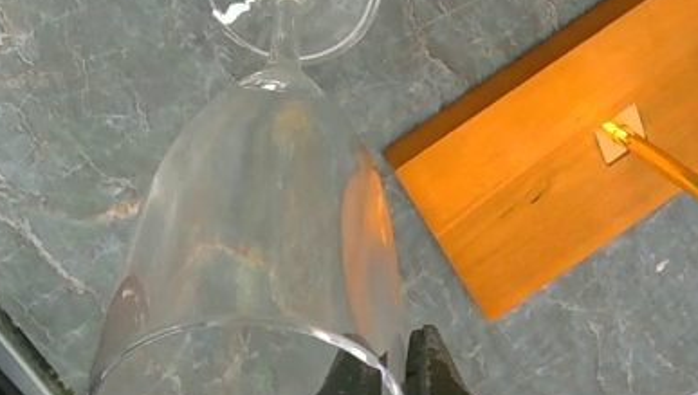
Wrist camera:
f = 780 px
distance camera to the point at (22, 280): 33.8 cm
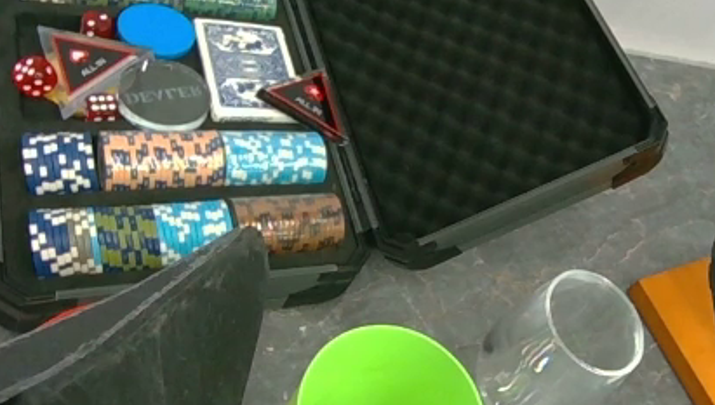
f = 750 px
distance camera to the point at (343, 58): 60.1 cm
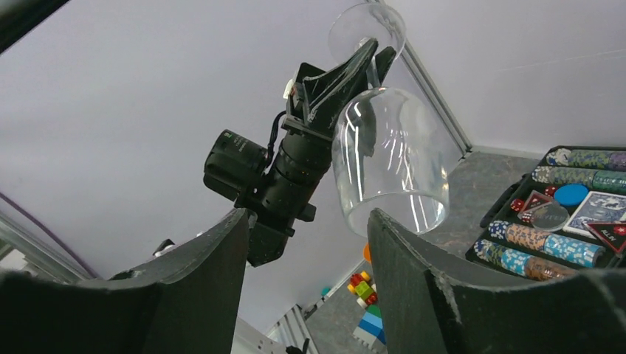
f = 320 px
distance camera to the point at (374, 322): 68.1 cm
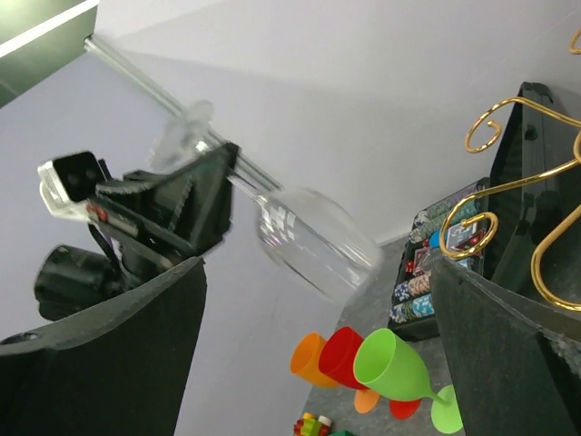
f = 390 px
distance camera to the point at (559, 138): 53.7 cm
